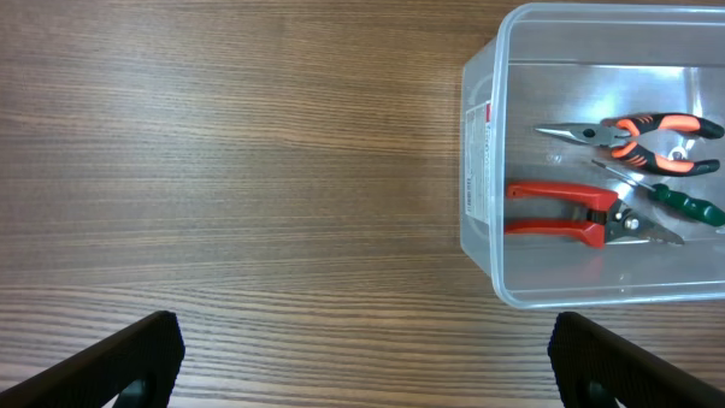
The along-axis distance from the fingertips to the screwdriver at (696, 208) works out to 232 mm.
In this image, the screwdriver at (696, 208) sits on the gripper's right.
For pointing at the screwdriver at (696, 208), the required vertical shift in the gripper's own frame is down.
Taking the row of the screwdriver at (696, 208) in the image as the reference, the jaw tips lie below it.
